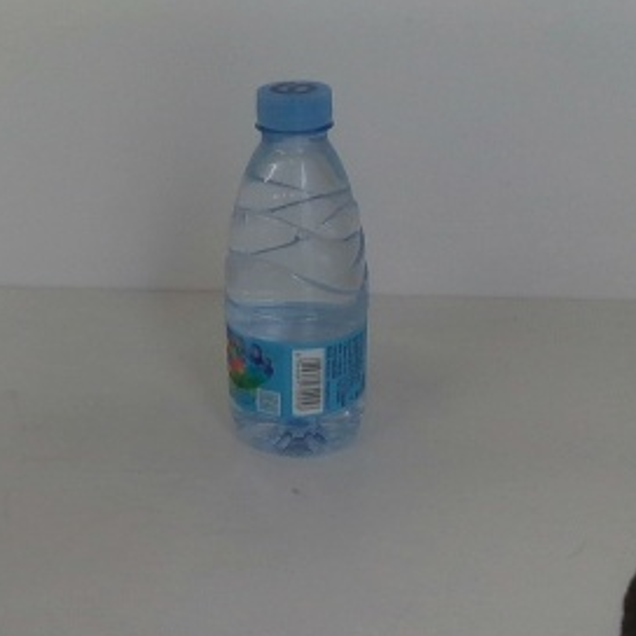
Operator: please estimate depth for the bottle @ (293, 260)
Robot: 0.453 metres
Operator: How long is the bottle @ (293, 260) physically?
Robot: 0.167 metres
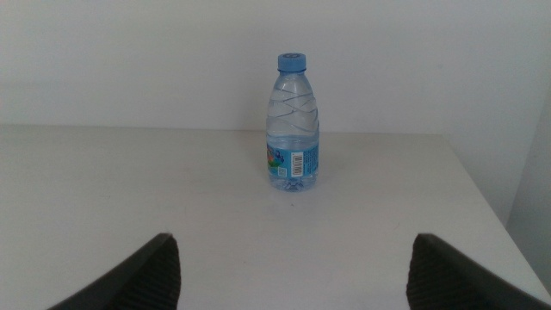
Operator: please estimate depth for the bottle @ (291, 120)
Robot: 0.452 metres
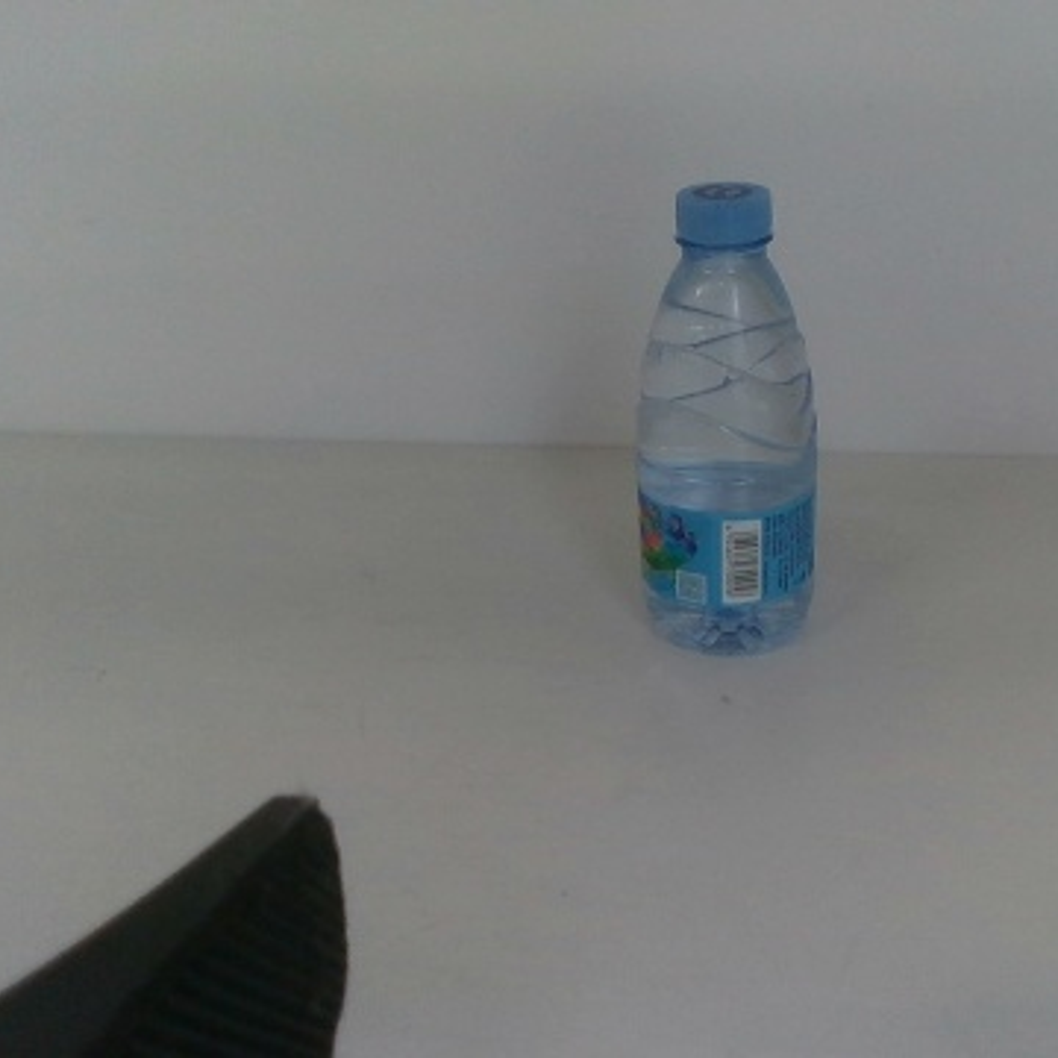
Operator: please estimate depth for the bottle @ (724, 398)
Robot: 0.452 metres
